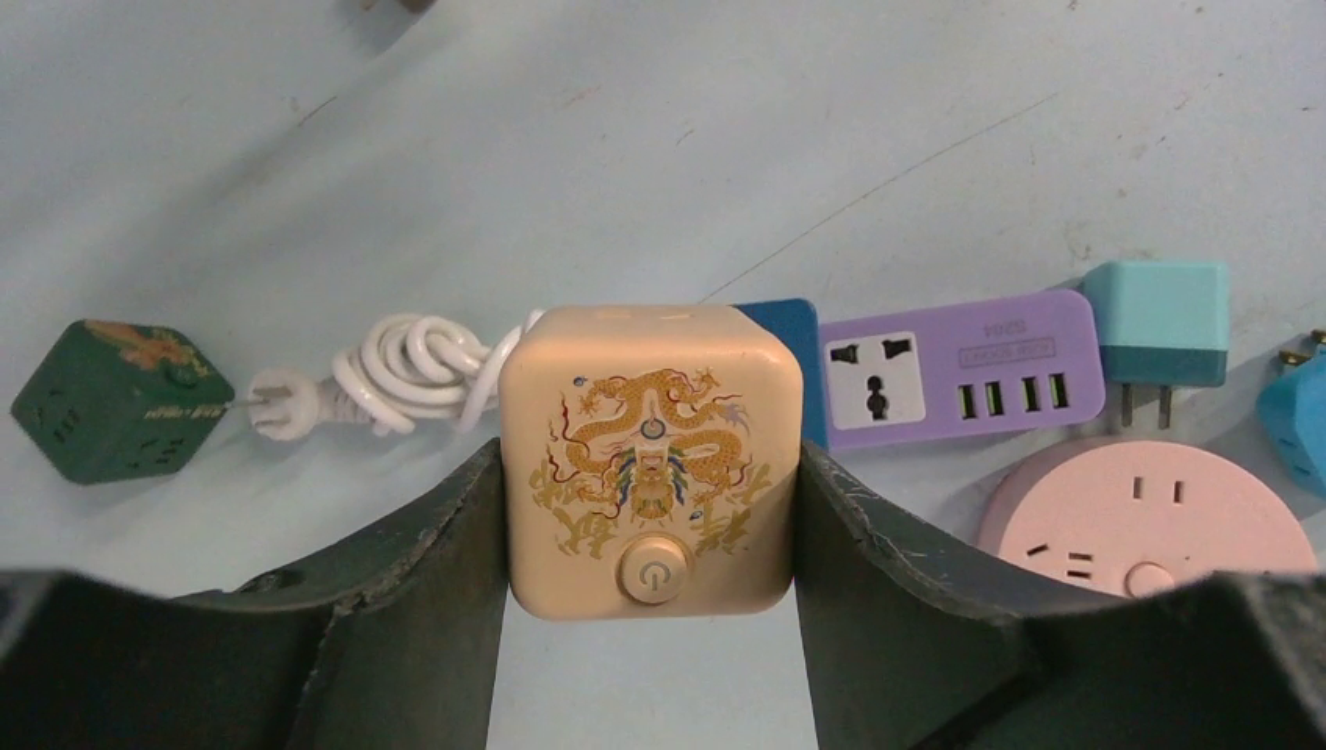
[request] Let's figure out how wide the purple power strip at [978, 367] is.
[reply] 4.8 cm
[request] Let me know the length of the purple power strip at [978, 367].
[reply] 9.5 cm
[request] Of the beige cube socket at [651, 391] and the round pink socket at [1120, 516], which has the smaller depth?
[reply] the beige cube socket
